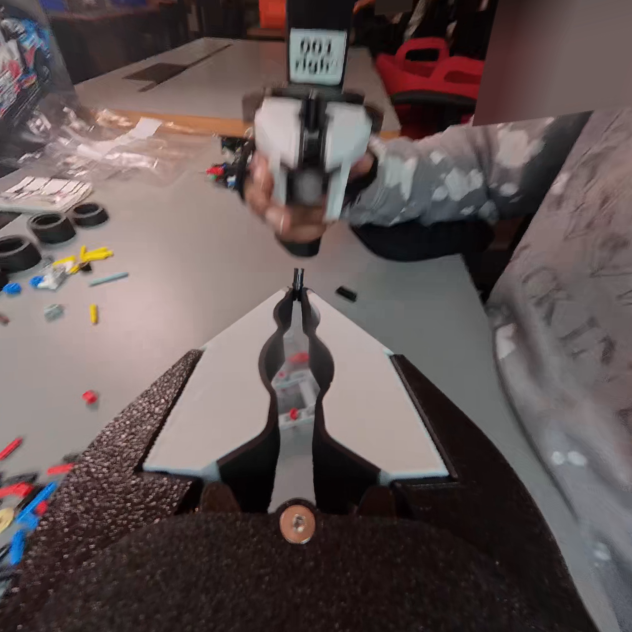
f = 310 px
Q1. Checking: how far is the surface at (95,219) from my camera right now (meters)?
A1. about 0.387m

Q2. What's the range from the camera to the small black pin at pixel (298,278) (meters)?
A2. about 0.142m

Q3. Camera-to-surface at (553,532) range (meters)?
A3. about 0.196m

